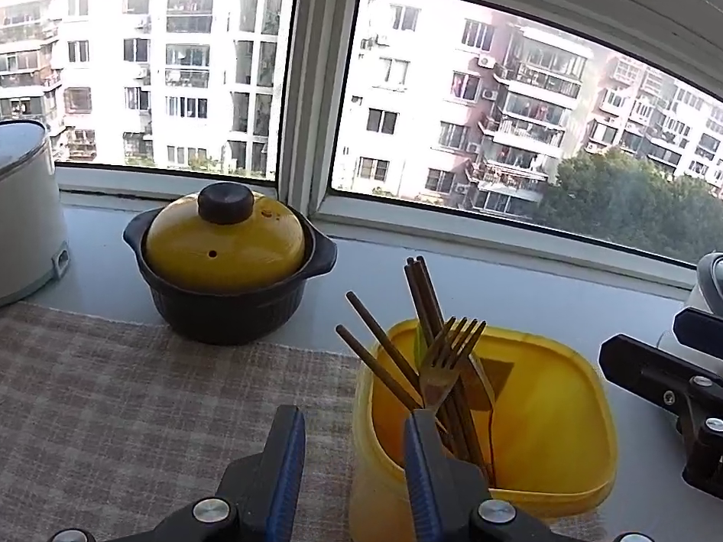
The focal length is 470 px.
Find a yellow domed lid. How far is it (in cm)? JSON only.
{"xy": [228, 238], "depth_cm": 37.9}
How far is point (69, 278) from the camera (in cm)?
45.3
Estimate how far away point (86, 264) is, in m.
0.48
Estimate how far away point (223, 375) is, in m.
0.39
